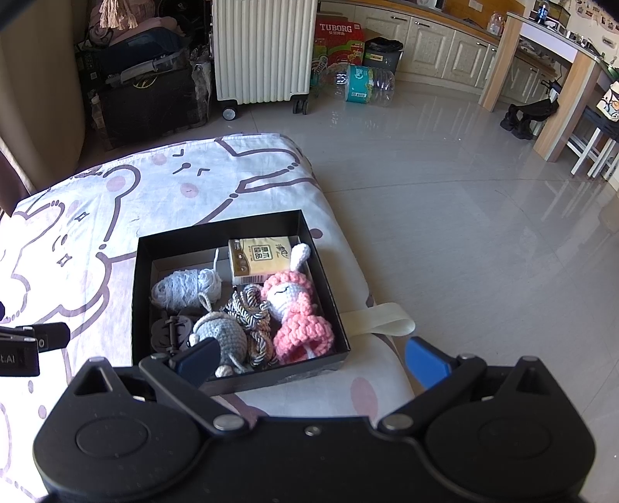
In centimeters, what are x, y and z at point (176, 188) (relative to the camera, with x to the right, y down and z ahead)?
(-23.9, -13.8, 44.2)

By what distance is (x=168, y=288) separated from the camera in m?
0.282

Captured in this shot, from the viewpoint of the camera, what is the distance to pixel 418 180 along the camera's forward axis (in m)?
0.805

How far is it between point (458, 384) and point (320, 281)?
0.225m

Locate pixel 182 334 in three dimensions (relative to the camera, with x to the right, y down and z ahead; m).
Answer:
(-0.127, 0.063, 0.251)

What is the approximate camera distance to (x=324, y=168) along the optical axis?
784mm

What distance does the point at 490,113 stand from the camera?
4.529ft

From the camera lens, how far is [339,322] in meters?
0.254

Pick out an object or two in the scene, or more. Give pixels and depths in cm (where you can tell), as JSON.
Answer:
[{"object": "cream strap", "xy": [381, 317], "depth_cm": 33.0}, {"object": "black open box", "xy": [136, 294], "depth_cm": 25.3}, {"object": "twisted cord", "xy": [252, 310]}, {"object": "pink crocheted bunny", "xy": [298, 306], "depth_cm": 27.3}, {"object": "tiled floor", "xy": [464, 217], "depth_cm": 73.4}, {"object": "cartoon-print blanket", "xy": [77, 217], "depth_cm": 39.1}]

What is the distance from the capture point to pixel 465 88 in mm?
1527

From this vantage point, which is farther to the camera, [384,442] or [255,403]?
[255,403]

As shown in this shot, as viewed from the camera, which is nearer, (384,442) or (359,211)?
(384,442)

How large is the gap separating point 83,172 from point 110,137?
0.431m

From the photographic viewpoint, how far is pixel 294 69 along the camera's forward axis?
83.7 cm

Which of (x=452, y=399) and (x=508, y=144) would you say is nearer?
(x=452, y=399)

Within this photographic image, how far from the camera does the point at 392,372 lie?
306mm

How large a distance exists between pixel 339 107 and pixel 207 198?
877 mm

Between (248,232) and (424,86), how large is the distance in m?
1.726
